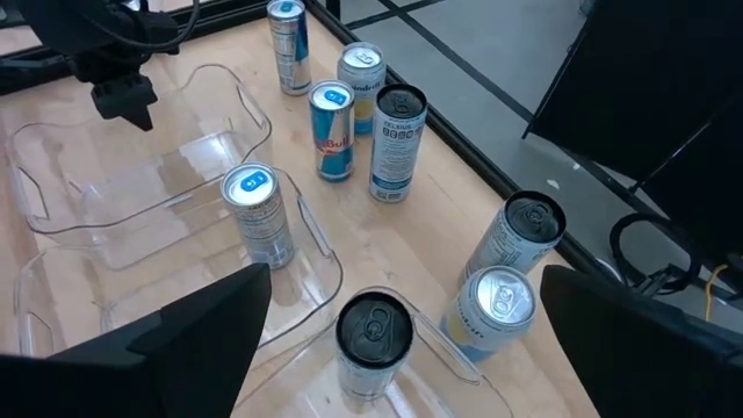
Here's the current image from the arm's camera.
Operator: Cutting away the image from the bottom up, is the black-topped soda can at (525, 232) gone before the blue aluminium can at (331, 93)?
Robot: yes
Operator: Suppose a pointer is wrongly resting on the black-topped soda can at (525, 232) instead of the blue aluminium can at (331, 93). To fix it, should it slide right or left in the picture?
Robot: left
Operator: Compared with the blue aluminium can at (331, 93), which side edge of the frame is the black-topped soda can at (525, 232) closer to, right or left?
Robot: right
